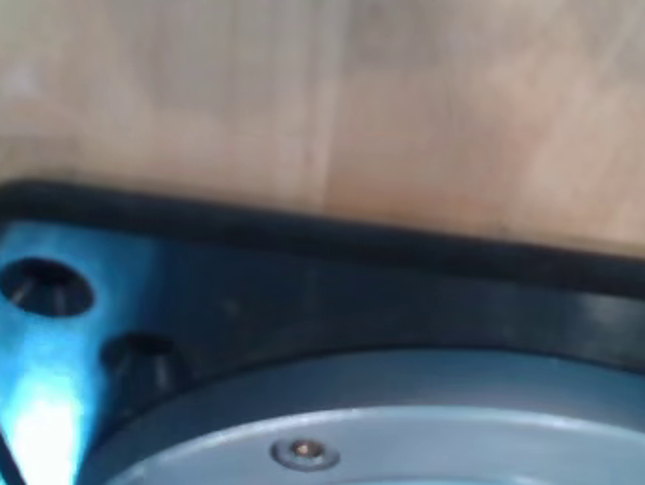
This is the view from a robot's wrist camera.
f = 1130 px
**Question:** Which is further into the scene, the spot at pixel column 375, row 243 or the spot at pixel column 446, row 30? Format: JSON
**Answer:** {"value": "spot at pixel column 375, row 243"}

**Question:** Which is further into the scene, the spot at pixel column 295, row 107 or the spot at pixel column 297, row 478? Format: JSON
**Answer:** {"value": "spot at pixel column 297, row 478"}

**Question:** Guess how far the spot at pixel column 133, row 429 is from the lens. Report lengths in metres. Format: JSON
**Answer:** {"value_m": 0.147}

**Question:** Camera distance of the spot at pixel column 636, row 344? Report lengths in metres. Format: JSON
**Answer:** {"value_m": 0.137}

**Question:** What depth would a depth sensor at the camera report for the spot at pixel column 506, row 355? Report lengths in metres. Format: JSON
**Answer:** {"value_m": 0.134}

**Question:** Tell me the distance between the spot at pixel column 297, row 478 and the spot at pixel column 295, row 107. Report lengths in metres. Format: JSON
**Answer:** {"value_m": 0.050}

